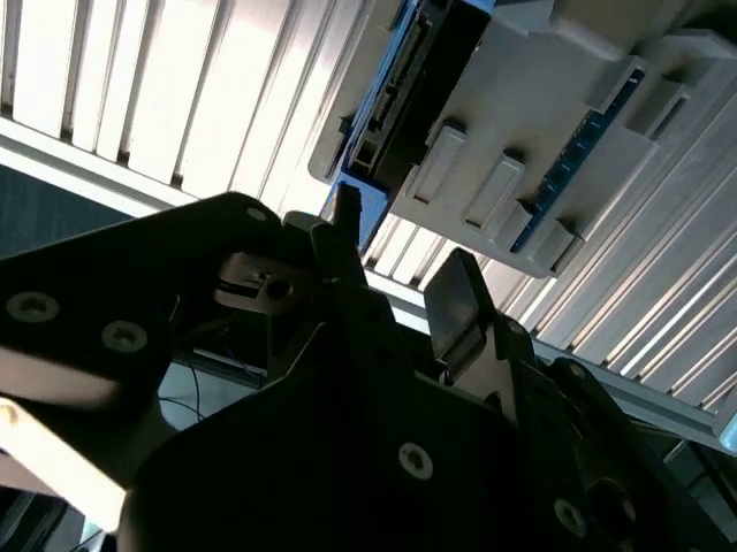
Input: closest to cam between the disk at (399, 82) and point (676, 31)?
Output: disk at (399, 82)
